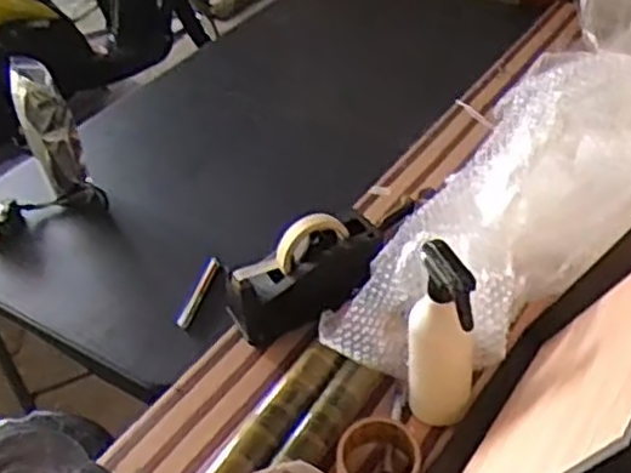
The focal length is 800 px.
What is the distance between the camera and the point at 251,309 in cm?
98.7

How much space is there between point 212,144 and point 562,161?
670 mm

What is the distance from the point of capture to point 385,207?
1199 millimetres

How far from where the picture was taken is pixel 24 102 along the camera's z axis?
1.217m

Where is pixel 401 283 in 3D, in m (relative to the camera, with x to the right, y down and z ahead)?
(0.094, 0.051, 0.881)

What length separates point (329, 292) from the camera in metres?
1.018

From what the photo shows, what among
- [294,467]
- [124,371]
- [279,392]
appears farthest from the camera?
[124,371]

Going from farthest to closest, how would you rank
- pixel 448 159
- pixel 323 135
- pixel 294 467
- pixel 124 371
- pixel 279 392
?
pixel 323 135, pixel 448 159, pixel 124 371, pixel 279 392, pixel 294 467

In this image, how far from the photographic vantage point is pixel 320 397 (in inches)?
34.98

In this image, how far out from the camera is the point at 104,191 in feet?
4.297

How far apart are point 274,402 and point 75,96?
210.2 centimetres

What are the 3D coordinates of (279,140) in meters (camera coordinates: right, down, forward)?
(-0.069, -0.185, 1.542)

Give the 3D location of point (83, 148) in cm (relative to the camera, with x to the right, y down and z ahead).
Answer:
(-39.2, -14.8, 135.8)

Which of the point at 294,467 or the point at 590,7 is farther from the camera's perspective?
the point at 590,7

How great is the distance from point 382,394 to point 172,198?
573 mm

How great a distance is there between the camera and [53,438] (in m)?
1.140

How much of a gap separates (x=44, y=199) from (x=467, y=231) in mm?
771

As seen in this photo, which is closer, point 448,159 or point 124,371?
point 124,371

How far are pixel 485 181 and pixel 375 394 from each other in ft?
0.949

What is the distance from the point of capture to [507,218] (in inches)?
37.83

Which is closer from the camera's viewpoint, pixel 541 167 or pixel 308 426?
pixel 308 426

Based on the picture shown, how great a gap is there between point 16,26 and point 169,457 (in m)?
2.084

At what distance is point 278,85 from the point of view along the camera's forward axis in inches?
63.09
